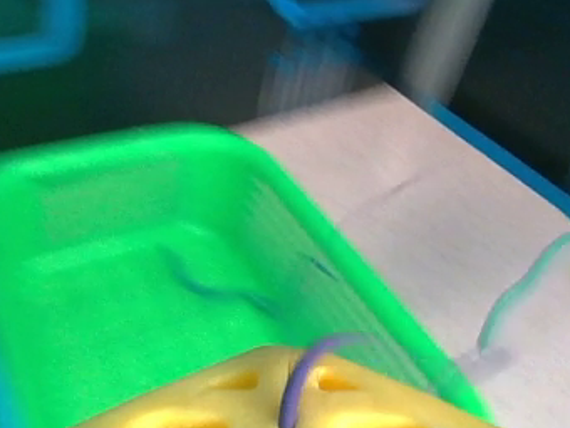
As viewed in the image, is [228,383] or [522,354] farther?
[522,354]

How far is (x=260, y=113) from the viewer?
781mm

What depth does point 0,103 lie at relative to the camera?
0.550 m

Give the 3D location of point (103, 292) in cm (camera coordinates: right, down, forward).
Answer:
(-15.1, 6.4, 54.9)

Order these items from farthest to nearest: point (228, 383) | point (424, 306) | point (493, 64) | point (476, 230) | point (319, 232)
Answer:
point (493, 64), point (476, 230), point (424, 306), point (319, 232), point (228, 383)

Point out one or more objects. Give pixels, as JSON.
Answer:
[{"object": "thin purplish cable", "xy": [310, 356]}]

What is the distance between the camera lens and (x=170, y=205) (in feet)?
1.986

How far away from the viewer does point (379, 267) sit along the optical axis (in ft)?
2.136

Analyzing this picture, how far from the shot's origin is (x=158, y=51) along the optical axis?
2.040 ft

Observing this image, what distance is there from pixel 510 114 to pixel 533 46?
10.0 cm

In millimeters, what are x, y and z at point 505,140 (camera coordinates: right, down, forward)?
(303, -102, 893)

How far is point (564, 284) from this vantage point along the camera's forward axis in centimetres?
69.4

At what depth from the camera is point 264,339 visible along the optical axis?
55.5cm

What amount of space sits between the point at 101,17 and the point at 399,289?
372 mm

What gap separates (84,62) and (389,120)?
1.425 ft

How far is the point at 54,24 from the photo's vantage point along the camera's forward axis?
0.533 metres

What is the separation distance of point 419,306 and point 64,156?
347 mm

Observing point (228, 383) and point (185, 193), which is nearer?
point (228, 383)
